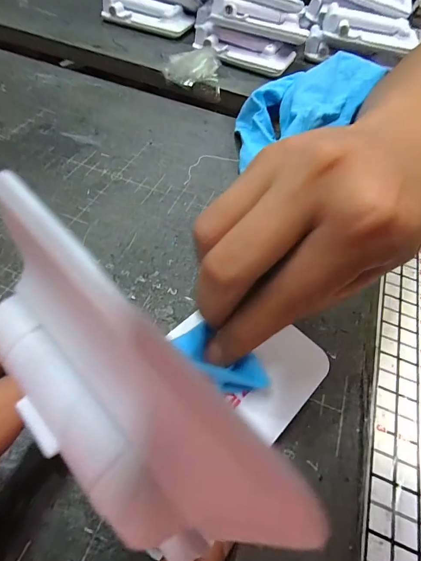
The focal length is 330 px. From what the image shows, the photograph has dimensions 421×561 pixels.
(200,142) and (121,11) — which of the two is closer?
(200,142)

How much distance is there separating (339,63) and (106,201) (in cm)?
22.9

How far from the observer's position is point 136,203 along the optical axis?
0.720 feet

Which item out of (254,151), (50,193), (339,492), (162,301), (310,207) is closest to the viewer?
(310,207)

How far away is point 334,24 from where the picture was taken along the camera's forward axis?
359 mm

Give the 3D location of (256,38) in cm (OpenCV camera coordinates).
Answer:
(4.9, -26.3, 34.8)

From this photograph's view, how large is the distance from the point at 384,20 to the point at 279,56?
13.1 centimetres

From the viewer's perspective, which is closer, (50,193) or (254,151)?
(50,193)

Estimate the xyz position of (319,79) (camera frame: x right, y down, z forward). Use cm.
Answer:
(8.9, -16.5, 26.6)

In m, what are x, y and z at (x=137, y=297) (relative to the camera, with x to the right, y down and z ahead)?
(-0.040, 0.009, 0.177)

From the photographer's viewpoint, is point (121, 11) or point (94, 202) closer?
point (94, 202)

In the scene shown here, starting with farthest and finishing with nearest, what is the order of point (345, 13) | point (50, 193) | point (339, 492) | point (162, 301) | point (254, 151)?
point (345, 13)
point (254, 151)
point (50, 193)
point (162, 301)
point (339, 492)

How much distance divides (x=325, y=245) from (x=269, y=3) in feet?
1.191

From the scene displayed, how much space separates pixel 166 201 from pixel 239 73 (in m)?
0.224

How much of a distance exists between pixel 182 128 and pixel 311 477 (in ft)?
0.856

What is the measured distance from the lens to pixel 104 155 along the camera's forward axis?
0.805 ft

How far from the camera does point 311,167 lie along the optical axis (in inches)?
4.26

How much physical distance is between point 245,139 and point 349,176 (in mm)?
168

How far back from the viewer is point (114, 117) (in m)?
0.276

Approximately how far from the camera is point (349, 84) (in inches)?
10.81

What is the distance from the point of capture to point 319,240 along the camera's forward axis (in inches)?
4.33

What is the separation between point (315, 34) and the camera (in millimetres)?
383

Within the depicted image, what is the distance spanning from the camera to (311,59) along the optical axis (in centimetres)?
38.7
